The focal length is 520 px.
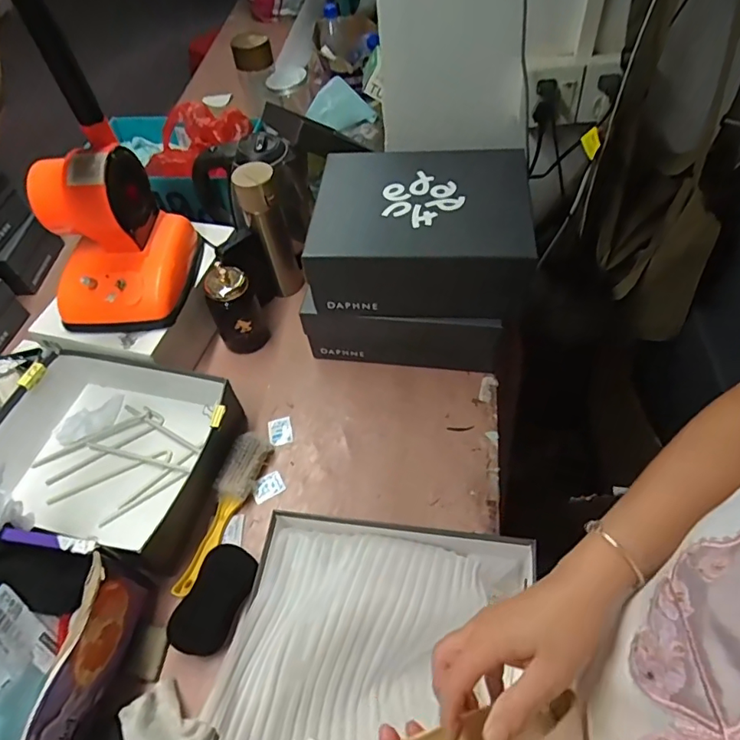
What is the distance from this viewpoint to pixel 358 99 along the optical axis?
1.091 m

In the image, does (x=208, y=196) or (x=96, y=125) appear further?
(x=208, y=196)

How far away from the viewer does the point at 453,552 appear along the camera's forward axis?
0.593 meters

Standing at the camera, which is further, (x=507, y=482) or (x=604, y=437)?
(x=507, y=482)

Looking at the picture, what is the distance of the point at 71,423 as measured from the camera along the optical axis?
809 mm

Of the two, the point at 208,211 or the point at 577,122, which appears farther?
the point at 208,211

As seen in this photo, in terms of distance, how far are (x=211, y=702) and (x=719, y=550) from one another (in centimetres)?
41.9

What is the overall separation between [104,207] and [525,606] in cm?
70.3

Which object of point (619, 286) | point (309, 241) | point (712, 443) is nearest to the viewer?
point (712, 443)

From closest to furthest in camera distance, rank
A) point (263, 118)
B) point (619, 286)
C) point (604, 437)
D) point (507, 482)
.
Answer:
point (619, 286)
point (263, 118)
point (604, 437)
point (507, 482)

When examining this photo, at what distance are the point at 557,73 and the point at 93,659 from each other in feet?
3.151

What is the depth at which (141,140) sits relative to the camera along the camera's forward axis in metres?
1.106

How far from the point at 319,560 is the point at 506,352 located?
0.662 metres

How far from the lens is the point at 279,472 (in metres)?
0.748

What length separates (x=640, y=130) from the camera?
814 millimetres

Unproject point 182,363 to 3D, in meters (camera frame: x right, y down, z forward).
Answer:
(-0.301, -0.010, 0.830)

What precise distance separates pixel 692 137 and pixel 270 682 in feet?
3.455

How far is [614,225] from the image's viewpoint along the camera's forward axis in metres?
0.903

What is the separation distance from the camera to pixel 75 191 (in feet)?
2.287

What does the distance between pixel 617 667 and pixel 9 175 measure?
114.0 cm

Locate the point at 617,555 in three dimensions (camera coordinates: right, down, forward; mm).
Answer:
(177, 133, 369)

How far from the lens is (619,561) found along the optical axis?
0.367 m

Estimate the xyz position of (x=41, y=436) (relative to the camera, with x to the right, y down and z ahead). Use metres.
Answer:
(-0.559, 0.113, 0.878)
